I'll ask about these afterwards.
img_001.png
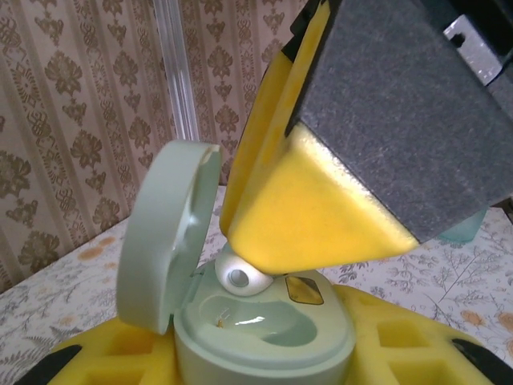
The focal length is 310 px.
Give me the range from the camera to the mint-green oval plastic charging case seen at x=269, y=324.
7.0 cm
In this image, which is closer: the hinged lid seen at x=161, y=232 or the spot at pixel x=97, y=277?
the hinged lid seen at x=161, y=232
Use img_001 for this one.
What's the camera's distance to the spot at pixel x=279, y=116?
7.2 cm
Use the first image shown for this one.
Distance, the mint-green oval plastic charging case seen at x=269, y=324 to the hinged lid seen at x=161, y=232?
3.6 cm
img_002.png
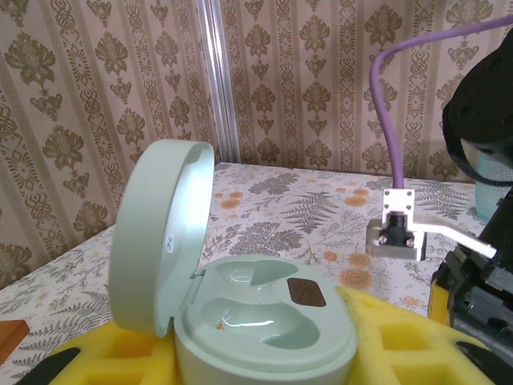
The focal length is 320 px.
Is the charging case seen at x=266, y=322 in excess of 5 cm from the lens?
yes
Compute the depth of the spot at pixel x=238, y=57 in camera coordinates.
79.1 cm
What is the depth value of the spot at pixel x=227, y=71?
81.6 cm
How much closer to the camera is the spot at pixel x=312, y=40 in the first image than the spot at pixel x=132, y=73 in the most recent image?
55.5 cm
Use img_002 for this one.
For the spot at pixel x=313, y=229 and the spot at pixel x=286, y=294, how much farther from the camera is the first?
43.3 cm
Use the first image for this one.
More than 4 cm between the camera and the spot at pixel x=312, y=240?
yes
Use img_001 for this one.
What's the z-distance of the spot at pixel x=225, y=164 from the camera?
84.0 cm
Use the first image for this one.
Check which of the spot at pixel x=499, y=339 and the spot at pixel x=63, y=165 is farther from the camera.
the spot at pixel x=63, y=165
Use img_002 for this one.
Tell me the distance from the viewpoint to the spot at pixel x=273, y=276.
9.4 cm
